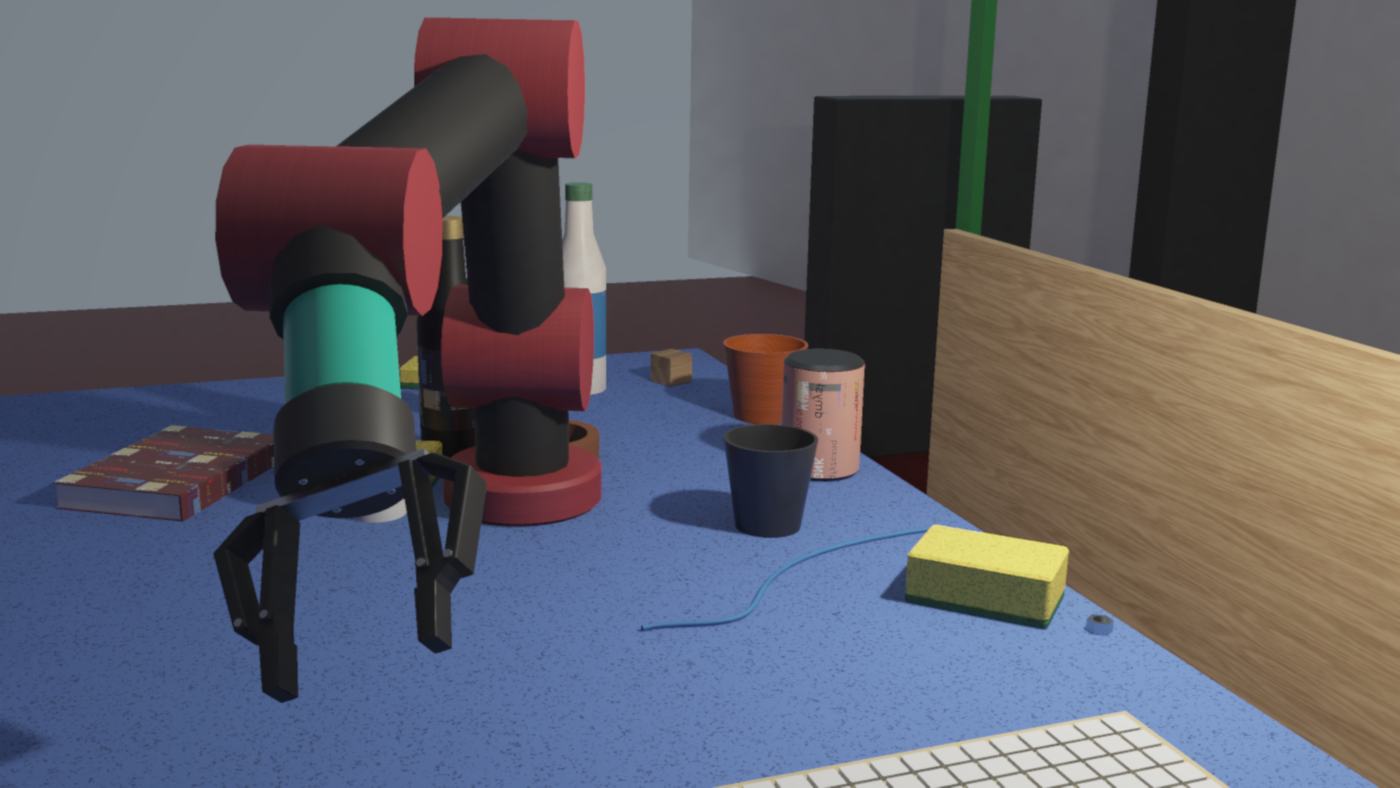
> I need to know if the block at pixel (671,367) is closer than 2 m to the camera. Answer in JSON.
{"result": true}
> I need to know if the sponge at pixel (987,576) is closer than 0.5 m to the camera. Answer in JSON.
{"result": false}
> closer one? the spot at pixel (613,305) / the can at pixel (826,407)
Answer in JSON.
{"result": "can at pixel (826,407)"}
